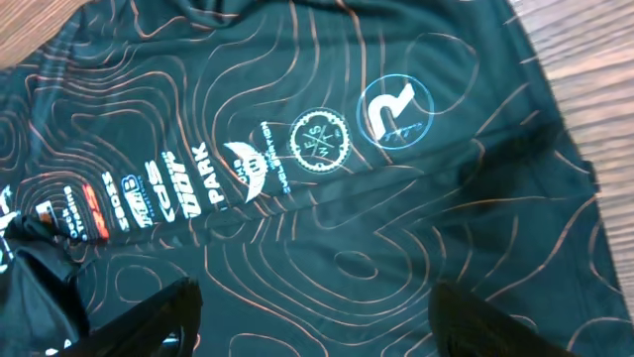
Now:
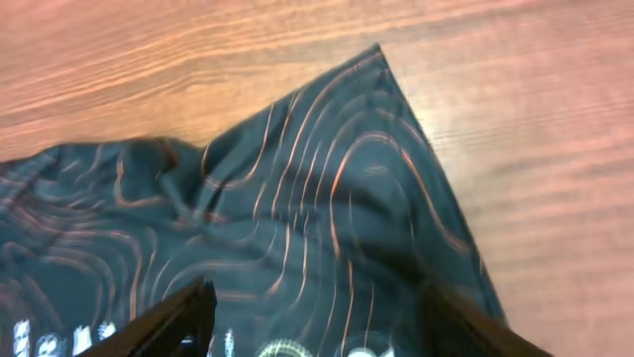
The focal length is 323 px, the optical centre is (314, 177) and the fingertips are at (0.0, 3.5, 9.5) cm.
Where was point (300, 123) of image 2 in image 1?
out of view
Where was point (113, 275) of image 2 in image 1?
[158, 110]
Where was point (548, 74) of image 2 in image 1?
out of view
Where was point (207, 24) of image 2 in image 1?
out of view
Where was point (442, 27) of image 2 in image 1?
out of view
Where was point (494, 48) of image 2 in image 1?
out of view
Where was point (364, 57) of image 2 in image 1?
out of view
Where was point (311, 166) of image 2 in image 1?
out of view
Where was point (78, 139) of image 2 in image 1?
out of view
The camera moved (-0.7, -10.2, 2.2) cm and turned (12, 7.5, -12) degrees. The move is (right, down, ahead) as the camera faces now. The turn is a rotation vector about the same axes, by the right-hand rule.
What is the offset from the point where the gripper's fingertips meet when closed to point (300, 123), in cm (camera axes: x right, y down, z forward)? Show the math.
Same point in image 1: out of view, so can't triangulate
Depth by eye ~ 20.7 cm
Right of the camera = (x - centre x) * depth / focal length = (300 - 314) * 20.7 / 323 = -0.9 cm
Down from the camera = (y - centre y) * depth / focal length = (123 - 177) * 20.7 / 323 = -3.5 cm
Offset = (right, down, depth) - fingertips = (-0.9, -3.5, 20.7) - (0.0, 3.5, 9.5) = (-0.9, -7.0, 11.2) cm
Is that point where the fingertips would close? no
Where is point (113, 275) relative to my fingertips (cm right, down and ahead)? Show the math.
Same point in image 1: (158, 110)
Lens distortion: small
With the camera's turn undone = (158, 110) rotated by (-12, -7.5, 12) degrees = (120, 139)
Parallax in y = 139 - 275 = -136 px
Pixels from centre = 139 - 177 = -38 px
Depth = (focal length * move down - pixels from centre * move ahead) / parallax = (323 * (-10.2) - (-38) * 2.2) / (-136) = (-3294.6 - (-83.6)) / (-136) = -3211 / (-136) = 23.6 cm
Right of the camera ~ -14.9 cm
Down from the camera ~ 7.2 cm
Offset = (right, down, depth) - fingertips = (-14.9, 7.2, 23.6) - (0.0, 3.5, 9.5) = (-14.9, 3.7, 14.1) cm
Is that point where the fingertips would close? no
